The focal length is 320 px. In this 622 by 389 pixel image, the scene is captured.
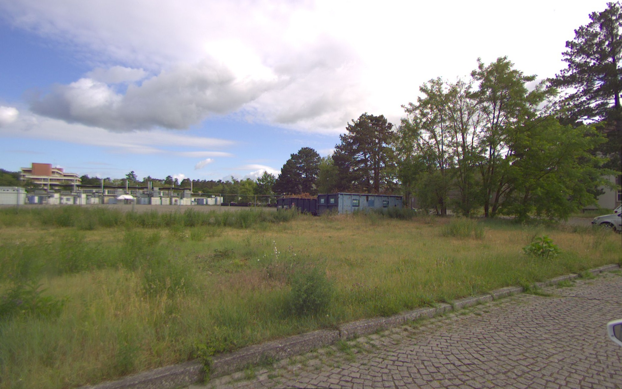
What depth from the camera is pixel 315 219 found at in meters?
18.4

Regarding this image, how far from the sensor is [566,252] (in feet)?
26.0

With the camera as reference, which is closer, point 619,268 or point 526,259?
point 526,259

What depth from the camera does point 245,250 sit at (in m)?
8.75

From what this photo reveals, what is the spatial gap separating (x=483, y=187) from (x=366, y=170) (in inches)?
1519

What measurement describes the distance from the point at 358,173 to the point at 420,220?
39.6 m

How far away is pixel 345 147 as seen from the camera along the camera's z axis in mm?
62626

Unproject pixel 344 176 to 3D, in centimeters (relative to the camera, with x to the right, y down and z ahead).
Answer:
(565, -364, 5825)

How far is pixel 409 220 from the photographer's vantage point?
18830mm

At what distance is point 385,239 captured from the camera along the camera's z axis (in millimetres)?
11835

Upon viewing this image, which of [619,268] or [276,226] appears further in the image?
[276,226]

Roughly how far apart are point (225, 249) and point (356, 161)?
53.8m

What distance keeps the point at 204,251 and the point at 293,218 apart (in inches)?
366

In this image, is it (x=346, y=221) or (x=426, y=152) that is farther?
(x=426, y=152)

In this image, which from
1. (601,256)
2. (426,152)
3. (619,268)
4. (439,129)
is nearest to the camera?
(619,268)

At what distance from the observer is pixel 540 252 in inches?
313

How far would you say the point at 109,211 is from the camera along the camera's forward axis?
15.4 meters

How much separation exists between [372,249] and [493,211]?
14.0 metres

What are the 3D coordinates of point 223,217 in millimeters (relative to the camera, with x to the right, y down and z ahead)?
(-4470, 972, 15797)

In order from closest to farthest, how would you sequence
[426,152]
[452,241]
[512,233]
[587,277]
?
[587,277] → [452,241] → [512,233] → [426,152]

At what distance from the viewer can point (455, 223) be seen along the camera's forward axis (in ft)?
44.9

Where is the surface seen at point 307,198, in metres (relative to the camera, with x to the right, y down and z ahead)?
(-0.49, 0.18, 29.10)

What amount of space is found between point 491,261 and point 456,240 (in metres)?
5.64
